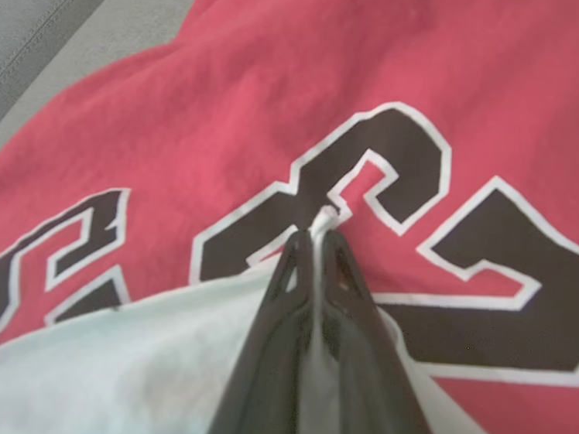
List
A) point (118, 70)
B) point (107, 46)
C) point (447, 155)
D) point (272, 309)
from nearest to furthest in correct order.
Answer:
point (272, 309) < point (447, 155) < point (118, 70) < point (107, 46)

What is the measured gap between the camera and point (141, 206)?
11.2 centimetres

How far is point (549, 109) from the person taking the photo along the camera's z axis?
10.0cm

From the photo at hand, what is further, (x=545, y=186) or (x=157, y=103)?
(x=157, y=103)

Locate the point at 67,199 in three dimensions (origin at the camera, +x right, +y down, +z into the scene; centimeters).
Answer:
(-6.6, -0.5, 11.7)

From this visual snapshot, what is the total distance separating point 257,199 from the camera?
109 millimetres

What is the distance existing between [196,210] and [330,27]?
7.1 cm

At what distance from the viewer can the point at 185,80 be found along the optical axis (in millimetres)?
120

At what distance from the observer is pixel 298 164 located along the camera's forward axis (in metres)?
0.111

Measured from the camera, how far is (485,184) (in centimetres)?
9.8

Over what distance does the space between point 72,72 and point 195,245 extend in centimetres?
18.6

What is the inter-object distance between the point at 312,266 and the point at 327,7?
0.085 metres

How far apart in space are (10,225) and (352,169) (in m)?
0.102

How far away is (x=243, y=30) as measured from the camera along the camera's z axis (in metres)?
0.122

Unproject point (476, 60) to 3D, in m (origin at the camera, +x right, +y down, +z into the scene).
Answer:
(0.058, -0.048, 0.112)

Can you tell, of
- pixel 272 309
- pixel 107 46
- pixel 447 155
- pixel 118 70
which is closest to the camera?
pixel 272 309

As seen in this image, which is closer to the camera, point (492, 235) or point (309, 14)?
point (492, 235)

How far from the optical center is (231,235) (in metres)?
0.106

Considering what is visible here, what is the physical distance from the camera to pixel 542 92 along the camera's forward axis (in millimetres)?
103

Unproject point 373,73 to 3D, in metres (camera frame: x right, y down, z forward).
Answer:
(0.027, -0.046, 0.118)

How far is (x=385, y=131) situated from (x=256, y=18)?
0.057 meters

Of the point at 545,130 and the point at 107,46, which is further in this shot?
the point at 107,46

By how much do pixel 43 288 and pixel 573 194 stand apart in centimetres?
14.1
